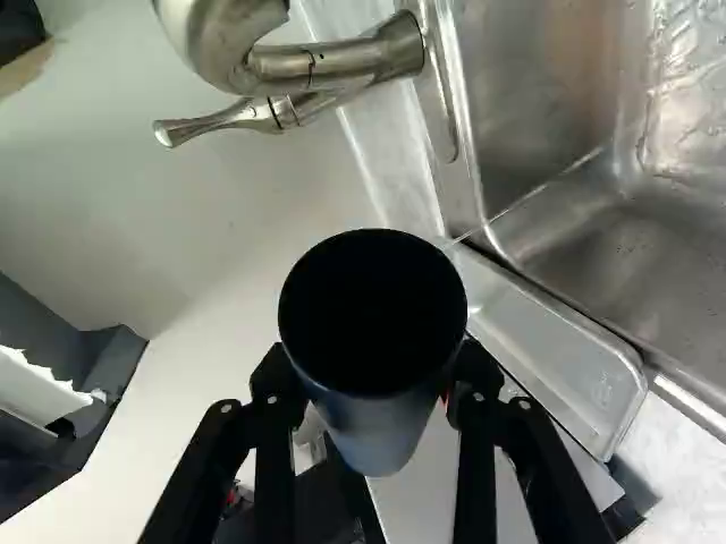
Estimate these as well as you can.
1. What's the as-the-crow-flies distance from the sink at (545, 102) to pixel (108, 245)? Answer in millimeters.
569
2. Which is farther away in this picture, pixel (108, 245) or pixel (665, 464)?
pixel (108, 245)
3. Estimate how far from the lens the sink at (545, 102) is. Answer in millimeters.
298
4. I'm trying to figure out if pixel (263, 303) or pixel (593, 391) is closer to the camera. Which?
pixel (593, 391)
